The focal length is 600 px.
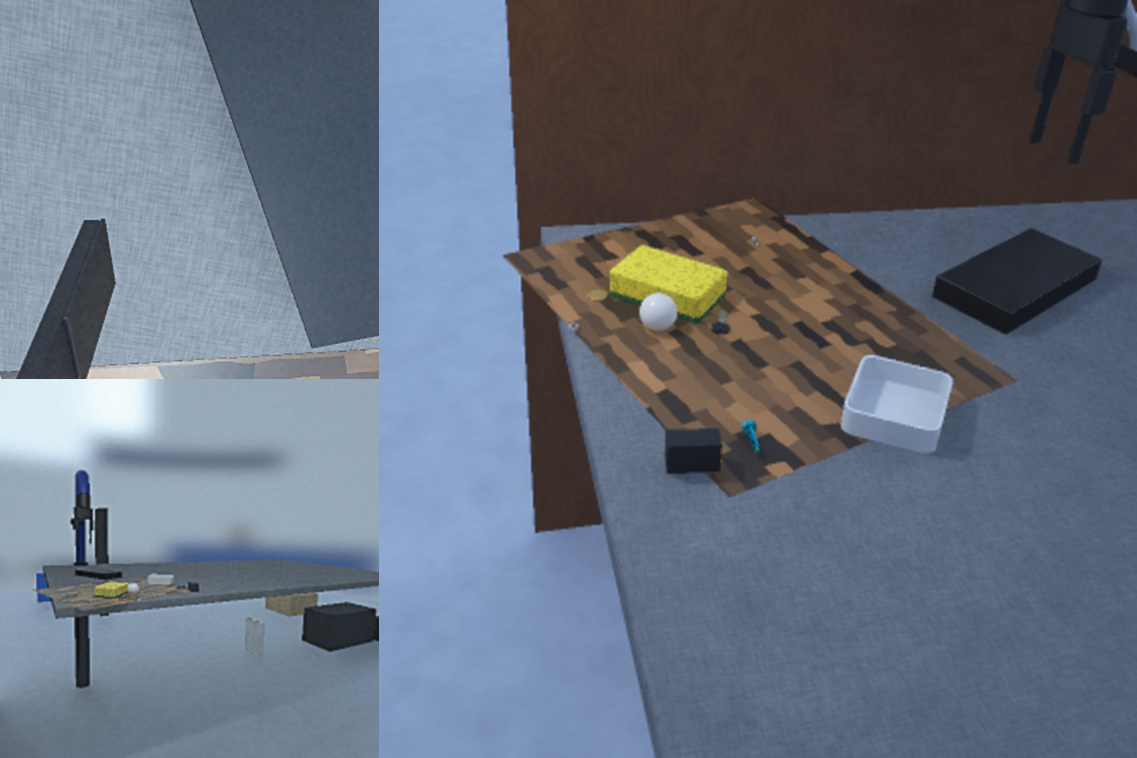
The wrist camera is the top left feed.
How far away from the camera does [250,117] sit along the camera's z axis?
236 mm

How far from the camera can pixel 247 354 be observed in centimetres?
35.7

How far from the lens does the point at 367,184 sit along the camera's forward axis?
0.814 ft

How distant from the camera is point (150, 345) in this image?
14.20 inches

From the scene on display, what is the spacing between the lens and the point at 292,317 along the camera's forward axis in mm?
338

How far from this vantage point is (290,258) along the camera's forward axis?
0.902ft

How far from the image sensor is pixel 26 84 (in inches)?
10.71
